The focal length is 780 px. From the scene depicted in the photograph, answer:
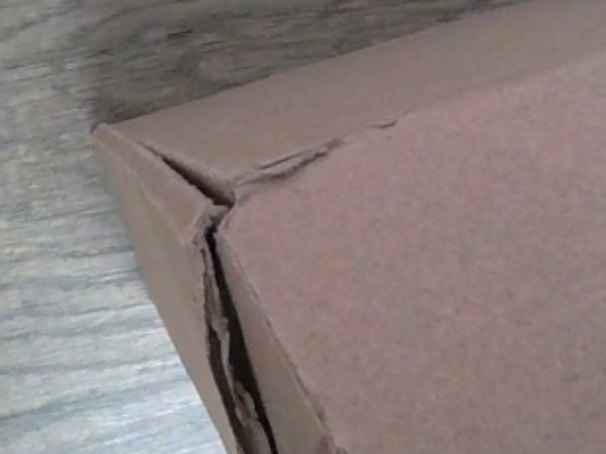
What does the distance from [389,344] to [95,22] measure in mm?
192

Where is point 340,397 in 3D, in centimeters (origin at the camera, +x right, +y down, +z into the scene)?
(0.4, 1.9, 8.5)

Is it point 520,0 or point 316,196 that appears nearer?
point 316,196

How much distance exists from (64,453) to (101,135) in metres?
0.11

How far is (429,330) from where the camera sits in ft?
0.30

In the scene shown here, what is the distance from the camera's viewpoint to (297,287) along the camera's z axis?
98 millimetres

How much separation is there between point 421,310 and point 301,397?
0.02m

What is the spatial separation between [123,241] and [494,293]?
18.5 centimetres

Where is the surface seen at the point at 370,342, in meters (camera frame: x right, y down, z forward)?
(0.008, 0.014, 0.091)

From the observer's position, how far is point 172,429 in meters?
0.28

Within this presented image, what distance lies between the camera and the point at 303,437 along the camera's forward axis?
8.9cm

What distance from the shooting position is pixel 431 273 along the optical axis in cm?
9.9

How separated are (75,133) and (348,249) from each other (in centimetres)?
17.3

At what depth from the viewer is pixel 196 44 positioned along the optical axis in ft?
0.85

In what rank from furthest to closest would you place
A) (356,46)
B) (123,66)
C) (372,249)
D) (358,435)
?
1. (356,46)
2. (123,66)
3. (372,249)
4. (358,435)

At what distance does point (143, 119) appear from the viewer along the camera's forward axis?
9.33 inches

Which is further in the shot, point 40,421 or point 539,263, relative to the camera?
point 40,421

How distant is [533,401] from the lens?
0.09 meters

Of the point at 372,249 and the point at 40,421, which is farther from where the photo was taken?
the point at 40,421

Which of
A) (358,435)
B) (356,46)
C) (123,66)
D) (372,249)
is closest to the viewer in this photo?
(358,435)

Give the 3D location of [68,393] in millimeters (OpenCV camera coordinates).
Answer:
(-81, 57, 263)

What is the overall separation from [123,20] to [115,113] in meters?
0.03

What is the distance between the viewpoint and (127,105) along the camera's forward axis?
10.06 inches
